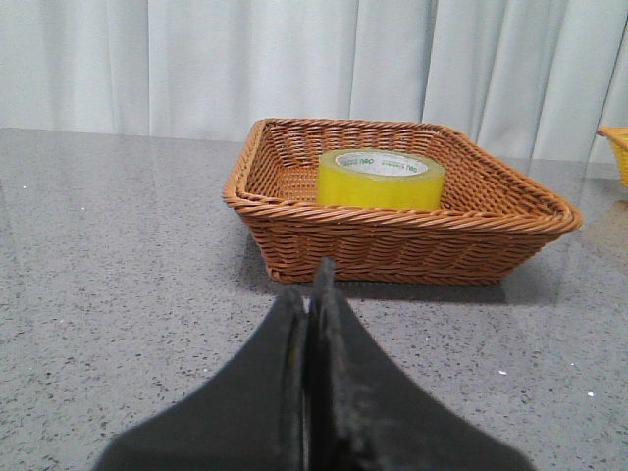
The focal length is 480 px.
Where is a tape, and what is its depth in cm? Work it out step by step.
Pixel: (356, 177)
Endpoints: (318, 175), (444, 181)
Size in the image = √((444 - 318)² + (181 - 175)²) = 126 px
Real size ≈ 10.6 cm
Depth = focal length × real size / size in the image = 480 × 10.6 / 126 = 40.4 cm
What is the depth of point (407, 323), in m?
0.304
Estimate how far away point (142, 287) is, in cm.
32.7
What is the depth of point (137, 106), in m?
0.755
